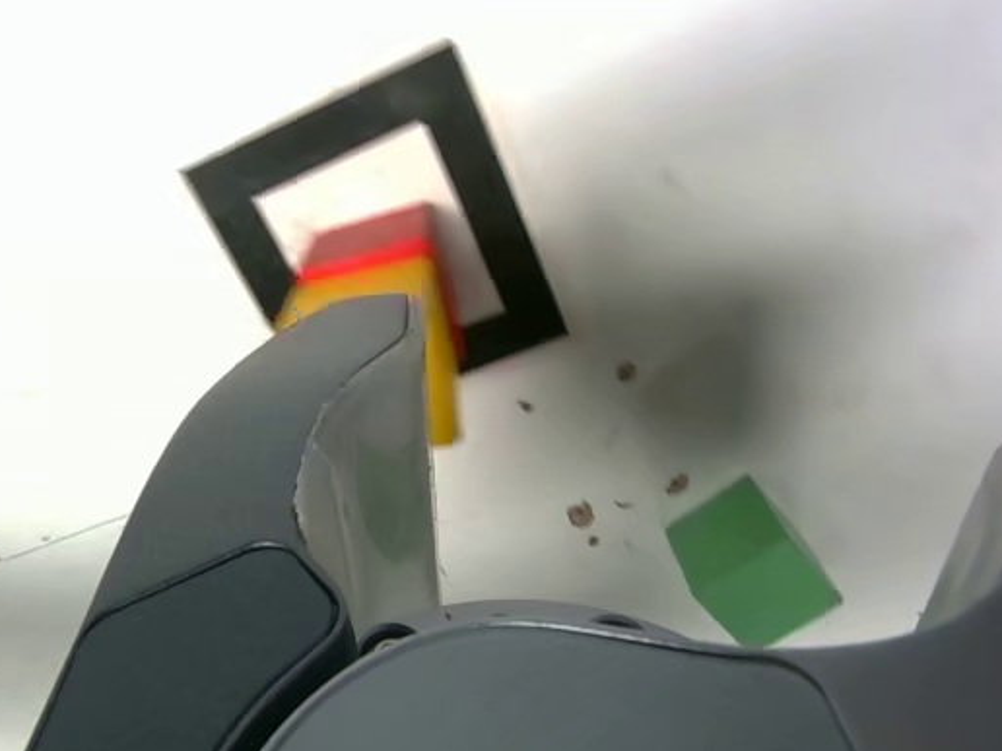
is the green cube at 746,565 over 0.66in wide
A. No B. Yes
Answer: B
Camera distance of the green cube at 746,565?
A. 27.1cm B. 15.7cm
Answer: A
